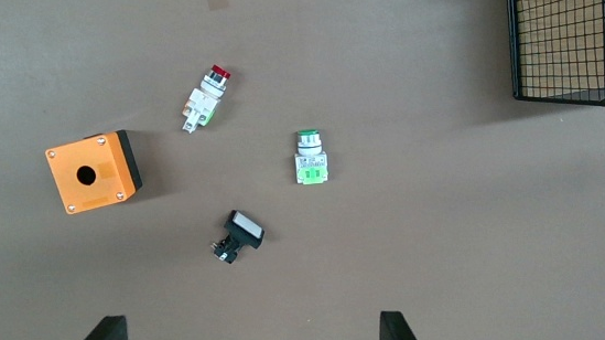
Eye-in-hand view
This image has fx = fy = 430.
width of the orange box at 95,170 in scene (meters): 0.088
